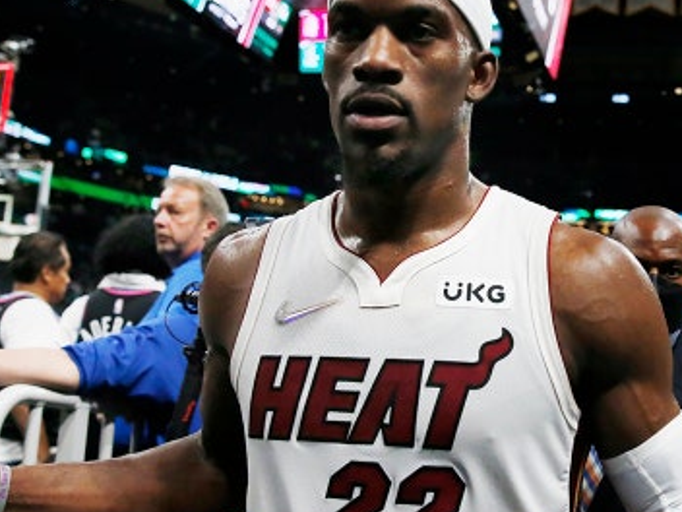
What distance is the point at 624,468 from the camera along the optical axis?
69.3 inches

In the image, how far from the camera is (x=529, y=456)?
1.72 m

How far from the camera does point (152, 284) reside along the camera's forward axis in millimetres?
4507

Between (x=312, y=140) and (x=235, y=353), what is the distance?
107ft

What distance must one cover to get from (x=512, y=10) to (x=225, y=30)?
2360 millimetres

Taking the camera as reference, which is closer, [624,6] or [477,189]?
[477,189]

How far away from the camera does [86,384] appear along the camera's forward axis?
340cm

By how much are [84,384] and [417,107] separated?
6.29 ft

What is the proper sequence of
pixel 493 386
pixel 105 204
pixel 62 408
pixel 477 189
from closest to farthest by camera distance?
1. pixel 493 386
2. pixel 477 189
3. pixel 62 408
4. pixel 105 204

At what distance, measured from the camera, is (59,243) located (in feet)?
17.5

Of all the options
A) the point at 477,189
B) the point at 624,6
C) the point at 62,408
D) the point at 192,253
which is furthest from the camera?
the point at 624,6

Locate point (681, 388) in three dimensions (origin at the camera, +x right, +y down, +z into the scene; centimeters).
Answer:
(98, 38, 287)

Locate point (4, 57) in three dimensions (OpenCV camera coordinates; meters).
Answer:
(-6.95, -4.13, 22.26)

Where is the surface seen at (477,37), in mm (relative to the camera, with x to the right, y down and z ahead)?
(268, -429, 2004)

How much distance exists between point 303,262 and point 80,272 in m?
28.7

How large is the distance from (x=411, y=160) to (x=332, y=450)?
544mm

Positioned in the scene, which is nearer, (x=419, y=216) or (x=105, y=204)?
(x=419, y=216)

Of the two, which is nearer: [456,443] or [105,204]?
[456,443]

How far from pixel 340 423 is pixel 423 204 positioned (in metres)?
0.45

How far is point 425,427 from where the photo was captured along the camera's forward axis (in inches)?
67.9

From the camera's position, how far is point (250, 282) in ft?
6.67

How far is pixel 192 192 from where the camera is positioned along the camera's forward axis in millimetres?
4360

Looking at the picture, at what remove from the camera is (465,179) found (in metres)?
2.01
